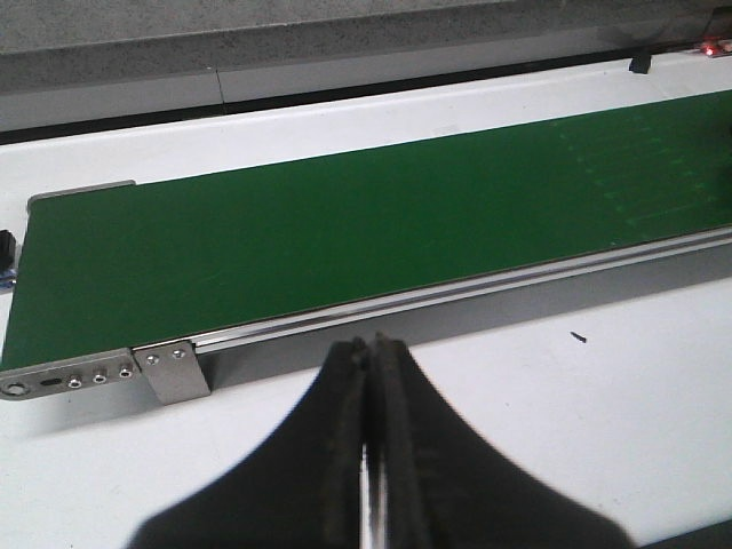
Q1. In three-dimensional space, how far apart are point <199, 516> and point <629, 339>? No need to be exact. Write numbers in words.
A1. forty-three centimetres

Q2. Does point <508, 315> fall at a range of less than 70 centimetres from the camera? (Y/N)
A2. Y

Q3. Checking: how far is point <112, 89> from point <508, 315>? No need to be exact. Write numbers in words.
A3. forty-four centimetres

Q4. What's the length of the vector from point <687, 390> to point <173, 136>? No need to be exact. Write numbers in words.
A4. fifty-one centimetres

